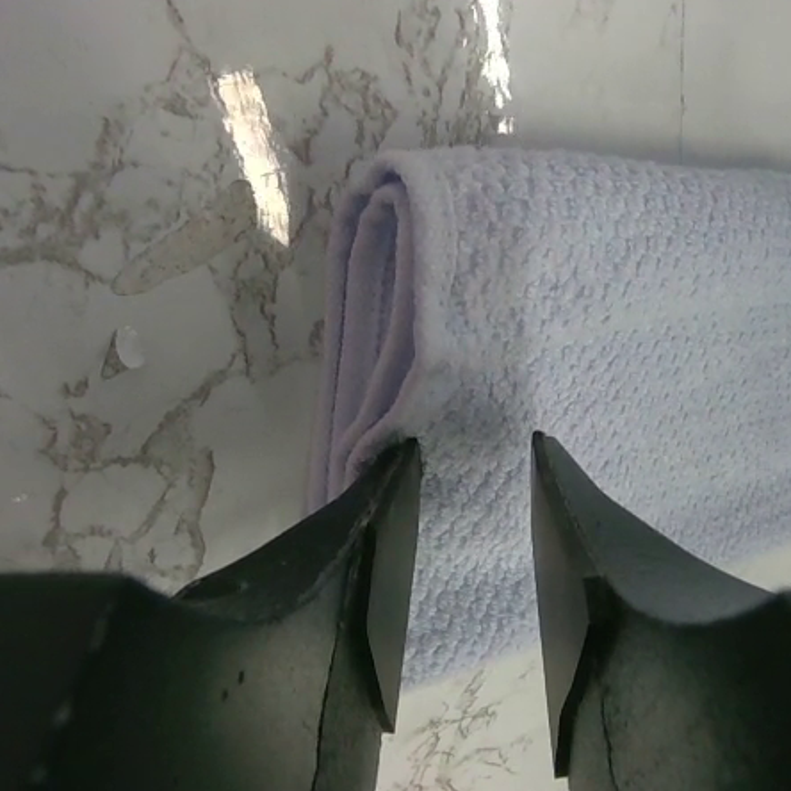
The Euclidean distance from the gripper fingertips to the towel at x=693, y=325 is 7cm.
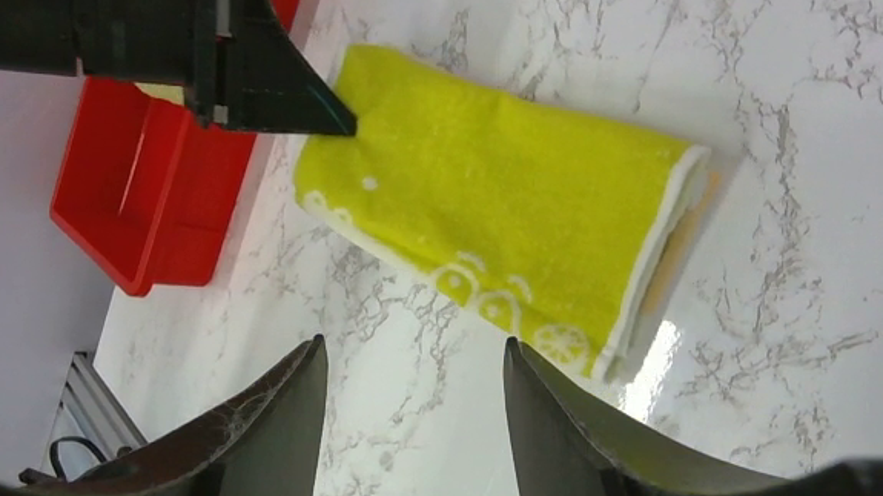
The Euclidean distance from the gripper fingertips to the yellow-green towel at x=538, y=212 is 21cm.
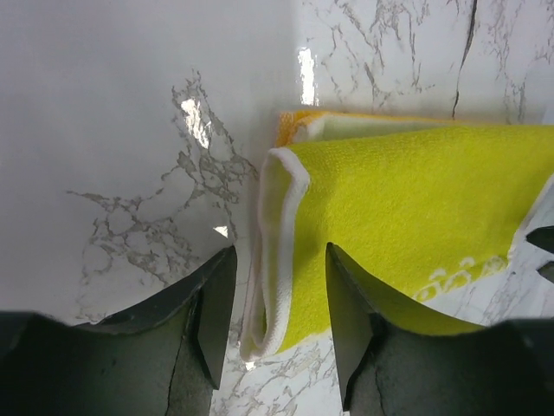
The Euclidean distance from the gripper fingertips to the towel at x=428, y=204 is 9cm.
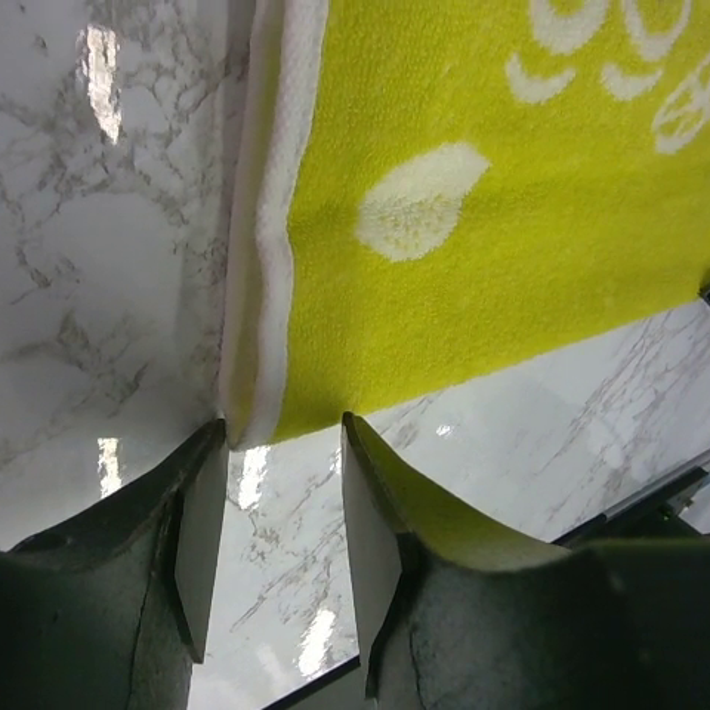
The Euclidean distance from the gripper fingertips to the towel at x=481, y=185 is 8cm.
